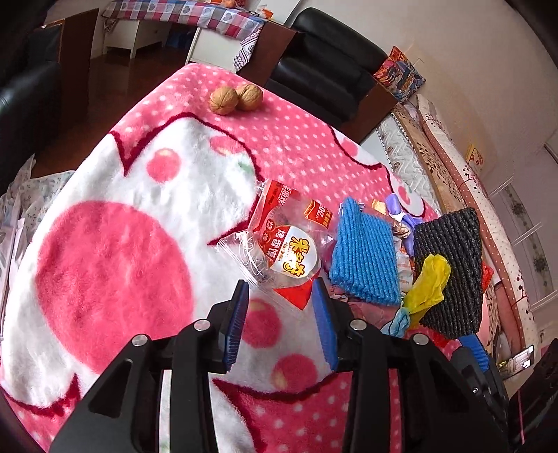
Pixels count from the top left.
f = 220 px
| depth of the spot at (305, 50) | 113cm |
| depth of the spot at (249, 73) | 103cm |
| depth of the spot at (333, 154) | 27cm |
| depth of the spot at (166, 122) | 16cm |
